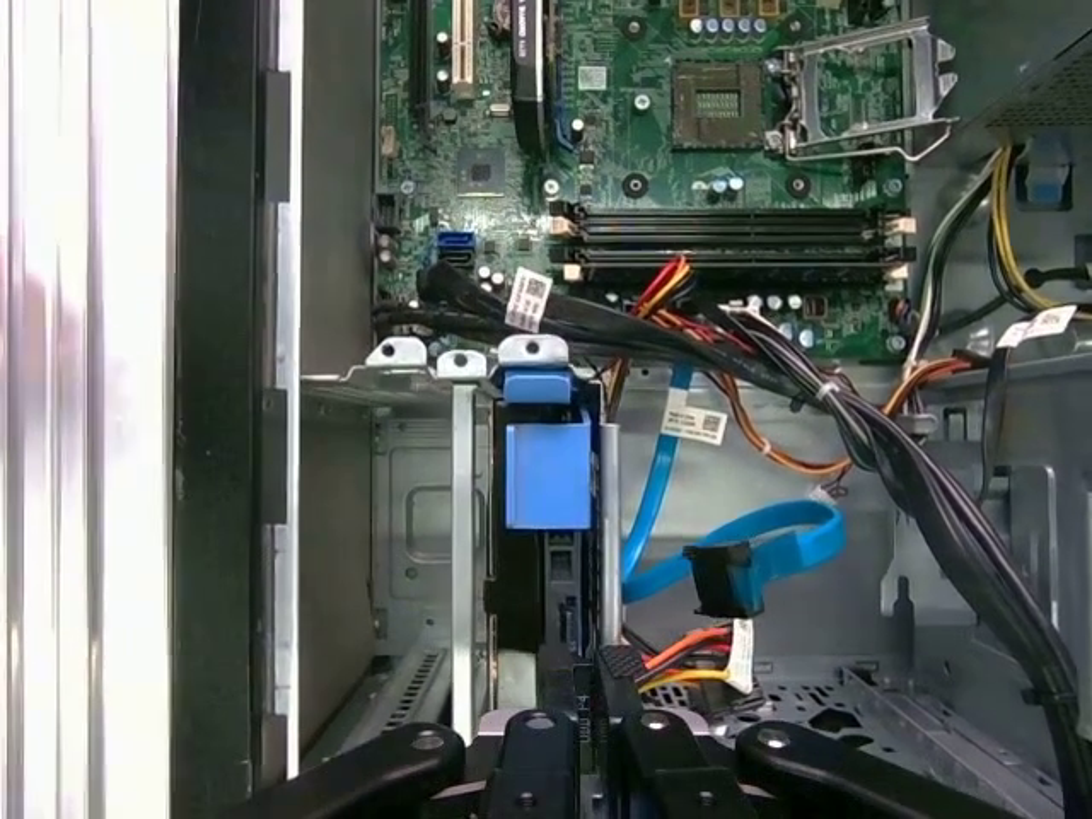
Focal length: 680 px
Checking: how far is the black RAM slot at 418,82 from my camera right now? Approximately 307 mm.
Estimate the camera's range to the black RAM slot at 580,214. Roughly 297 mm from the viewpoint.
